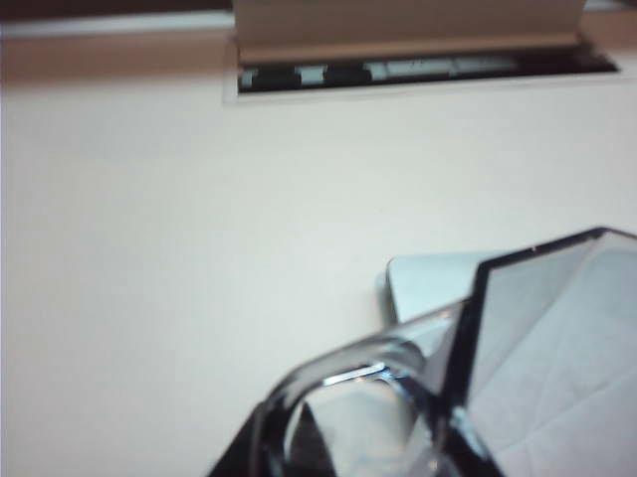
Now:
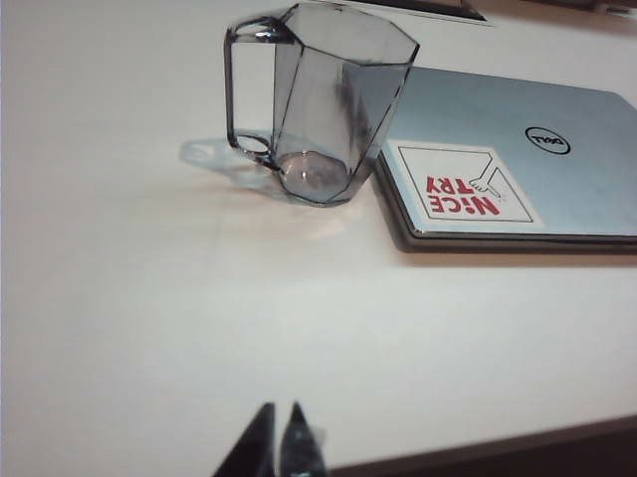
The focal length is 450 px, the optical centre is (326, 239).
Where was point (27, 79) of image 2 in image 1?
out of view
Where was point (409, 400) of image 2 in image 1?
out of view
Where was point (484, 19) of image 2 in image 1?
[614, 68]
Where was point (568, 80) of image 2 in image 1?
out of view
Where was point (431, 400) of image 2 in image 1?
out of view
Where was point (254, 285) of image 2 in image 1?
out of view
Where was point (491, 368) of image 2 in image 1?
out of view
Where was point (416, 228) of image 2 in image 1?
out of view
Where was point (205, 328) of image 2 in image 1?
out of view
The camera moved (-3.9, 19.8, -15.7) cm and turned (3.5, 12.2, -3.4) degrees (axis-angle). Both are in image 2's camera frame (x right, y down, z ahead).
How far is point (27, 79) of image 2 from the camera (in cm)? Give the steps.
Match in image 1: out of view, so can't triangulate
Estimated depth ≈ 33.1 cm
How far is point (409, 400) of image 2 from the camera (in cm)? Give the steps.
Match in image 1: out of view, so can't triangulate
Estimated depth ≈ 21.6 cm
